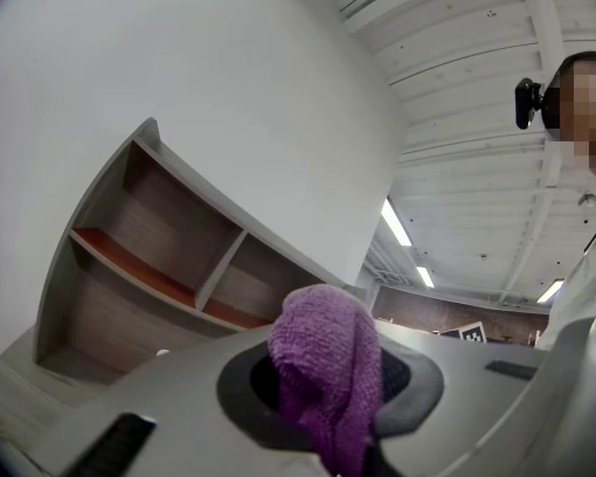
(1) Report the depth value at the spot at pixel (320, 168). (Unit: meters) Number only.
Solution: 0.731
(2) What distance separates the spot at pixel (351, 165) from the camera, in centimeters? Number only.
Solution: 85.2
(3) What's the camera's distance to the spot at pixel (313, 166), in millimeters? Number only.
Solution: 705
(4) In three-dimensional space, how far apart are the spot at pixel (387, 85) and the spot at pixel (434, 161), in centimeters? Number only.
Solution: 92.6
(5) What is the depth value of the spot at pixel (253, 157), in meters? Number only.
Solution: 0.545
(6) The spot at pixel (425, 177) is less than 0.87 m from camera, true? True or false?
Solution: False.
